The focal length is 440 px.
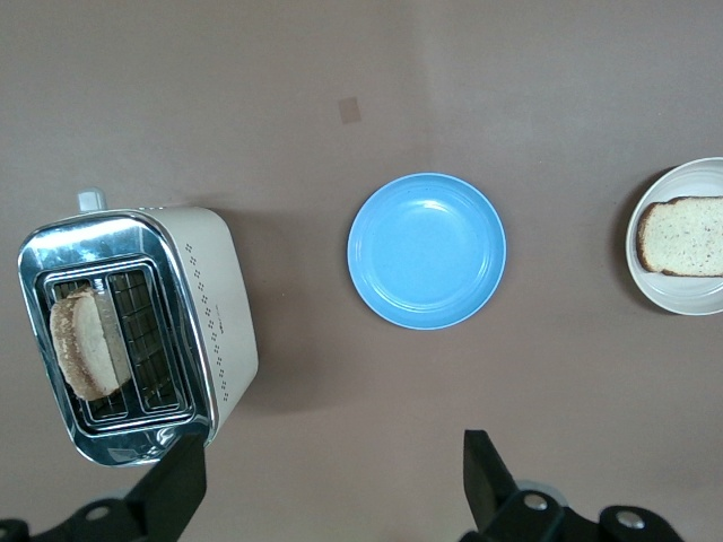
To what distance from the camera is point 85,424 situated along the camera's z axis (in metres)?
0.427

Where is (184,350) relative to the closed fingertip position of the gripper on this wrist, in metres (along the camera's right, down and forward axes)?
(-0.161, 0.009, 0.250)

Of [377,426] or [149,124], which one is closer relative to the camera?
[149,124]

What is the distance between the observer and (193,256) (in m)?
0.436

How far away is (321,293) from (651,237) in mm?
430

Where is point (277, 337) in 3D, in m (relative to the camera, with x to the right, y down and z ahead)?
(-0.120, 0.084, 0.597)

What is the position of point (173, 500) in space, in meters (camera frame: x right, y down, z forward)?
(-0.055, 0.064, 0.124)

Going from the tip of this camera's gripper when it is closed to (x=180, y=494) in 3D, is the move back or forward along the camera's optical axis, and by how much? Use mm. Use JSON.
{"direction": "back", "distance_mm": 35}

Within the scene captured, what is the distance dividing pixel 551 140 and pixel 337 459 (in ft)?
1.711

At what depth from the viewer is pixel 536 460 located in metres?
0.626

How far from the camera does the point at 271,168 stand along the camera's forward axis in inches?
22.02

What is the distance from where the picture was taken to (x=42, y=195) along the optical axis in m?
0.568

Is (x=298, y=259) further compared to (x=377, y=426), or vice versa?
(x=377, y=426)

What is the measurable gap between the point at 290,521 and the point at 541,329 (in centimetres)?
46.0

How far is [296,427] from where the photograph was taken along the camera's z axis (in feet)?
2.037

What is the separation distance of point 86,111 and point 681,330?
834 mm

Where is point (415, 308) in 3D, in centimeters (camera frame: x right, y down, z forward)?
(6.6, 4.3, 57.8)

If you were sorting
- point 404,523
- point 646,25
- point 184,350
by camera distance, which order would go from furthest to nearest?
point 404,523
point 646,25
point 184,350

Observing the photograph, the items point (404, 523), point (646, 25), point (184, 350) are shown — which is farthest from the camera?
point (404, 523)

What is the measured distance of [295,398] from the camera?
2.012 feet

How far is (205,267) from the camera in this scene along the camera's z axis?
45.4 cm

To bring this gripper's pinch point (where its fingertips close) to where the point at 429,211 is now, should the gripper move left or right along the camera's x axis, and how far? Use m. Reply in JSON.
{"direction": "right", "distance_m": 0.093}

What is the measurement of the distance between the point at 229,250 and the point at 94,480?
0.416 m

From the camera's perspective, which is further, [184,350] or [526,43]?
[526,43]

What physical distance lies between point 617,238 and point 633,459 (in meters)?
0.321

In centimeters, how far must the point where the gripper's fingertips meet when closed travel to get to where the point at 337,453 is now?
50.3

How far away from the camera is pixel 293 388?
0.611 meters
